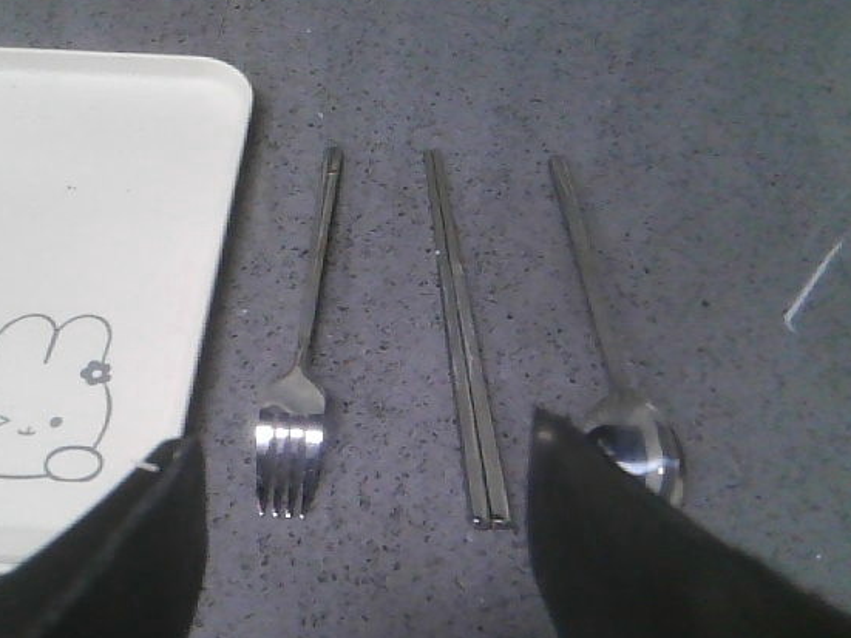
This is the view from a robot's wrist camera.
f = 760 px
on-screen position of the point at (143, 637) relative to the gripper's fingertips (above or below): Below.
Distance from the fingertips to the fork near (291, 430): 0.175 m.
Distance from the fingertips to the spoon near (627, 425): 0.200 m.
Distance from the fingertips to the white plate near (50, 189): 0.297 m.
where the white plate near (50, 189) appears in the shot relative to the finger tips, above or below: Above.
